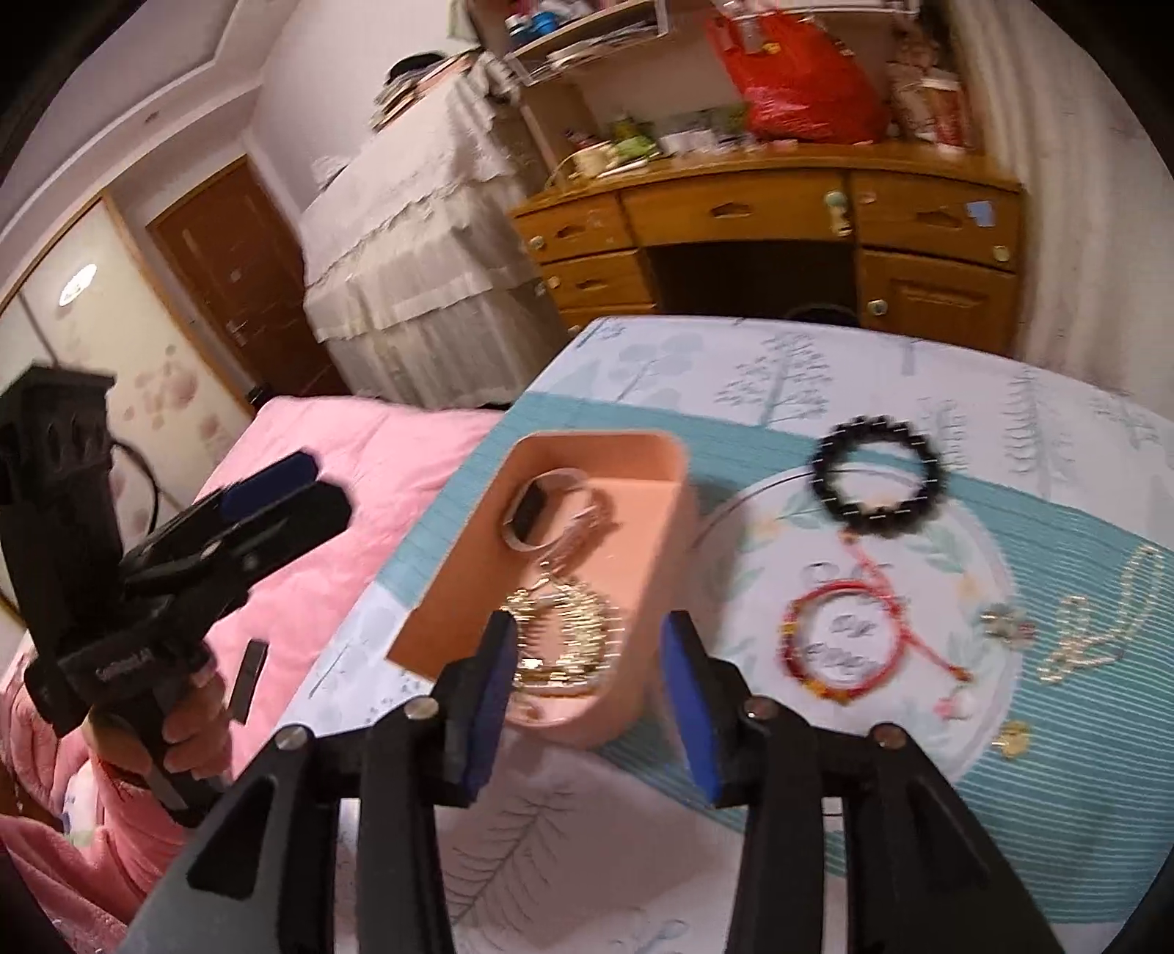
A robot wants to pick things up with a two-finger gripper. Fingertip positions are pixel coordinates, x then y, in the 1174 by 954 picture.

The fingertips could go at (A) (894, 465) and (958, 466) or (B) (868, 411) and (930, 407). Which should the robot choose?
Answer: A

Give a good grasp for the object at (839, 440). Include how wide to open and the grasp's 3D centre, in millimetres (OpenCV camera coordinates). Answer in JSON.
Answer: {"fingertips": [[795, 459], [853, 469]], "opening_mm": 38, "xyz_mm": [144, -26, 251]}

